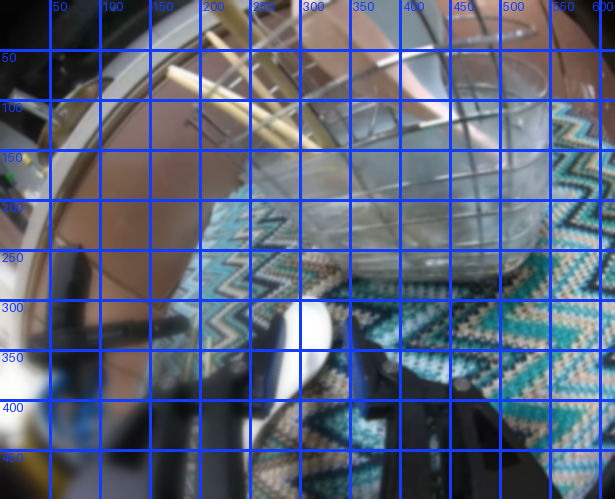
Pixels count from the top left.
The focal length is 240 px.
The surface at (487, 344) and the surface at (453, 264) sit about 4.4 centimeters from each other.
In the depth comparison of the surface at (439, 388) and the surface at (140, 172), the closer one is the surface at (439, 388).
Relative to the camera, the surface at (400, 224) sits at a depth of 8.9 centimeters.
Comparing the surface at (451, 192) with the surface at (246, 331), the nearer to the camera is the surface at (451, 192).
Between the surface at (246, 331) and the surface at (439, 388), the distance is 15.5 centimeters.
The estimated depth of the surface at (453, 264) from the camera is 9.8 centimeters.
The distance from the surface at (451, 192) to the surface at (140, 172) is 45.5 centimeters.
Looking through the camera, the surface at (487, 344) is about 8.6 centimeters away.
